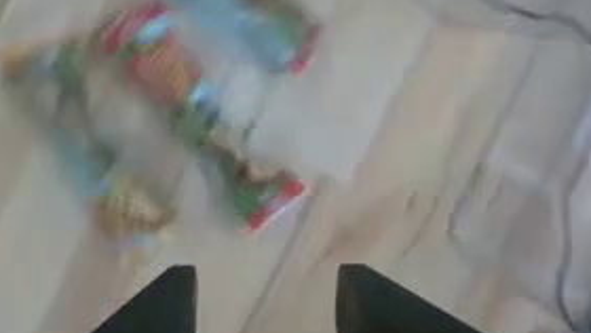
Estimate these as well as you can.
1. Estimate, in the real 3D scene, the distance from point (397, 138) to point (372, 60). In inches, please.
2.0
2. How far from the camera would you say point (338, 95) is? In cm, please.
41.4
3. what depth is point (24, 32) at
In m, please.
0.336
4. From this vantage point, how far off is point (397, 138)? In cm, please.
43.6
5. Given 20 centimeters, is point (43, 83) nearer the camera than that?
No
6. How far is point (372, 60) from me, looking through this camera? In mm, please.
420
